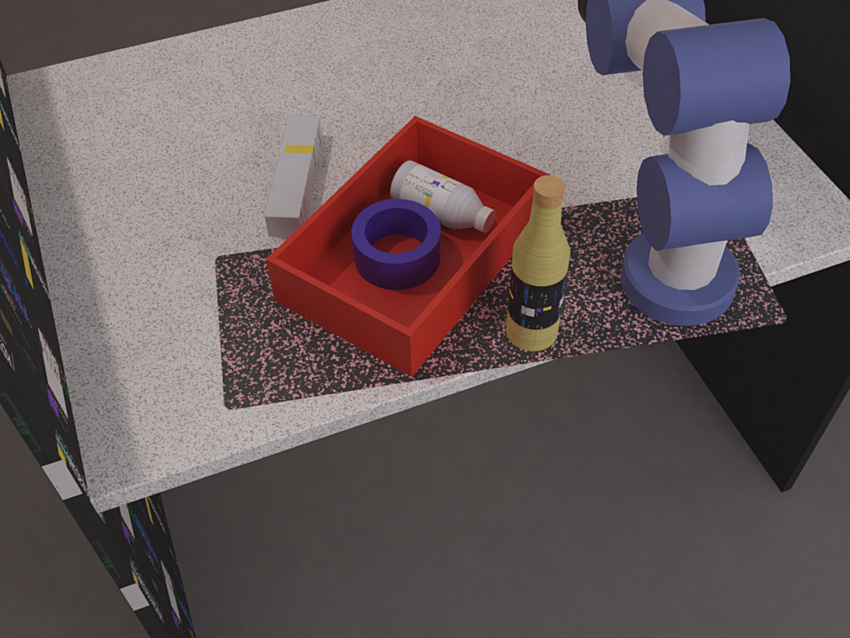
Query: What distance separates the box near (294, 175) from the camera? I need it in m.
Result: 1.24
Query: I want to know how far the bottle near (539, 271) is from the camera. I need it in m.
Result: 1.00
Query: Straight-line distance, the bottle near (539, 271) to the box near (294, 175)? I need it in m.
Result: 0.40
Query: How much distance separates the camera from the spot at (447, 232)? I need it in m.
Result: 1.22
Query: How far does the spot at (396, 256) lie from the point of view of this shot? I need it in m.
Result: 1.13
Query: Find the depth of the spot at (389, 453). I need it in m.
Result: 1.84
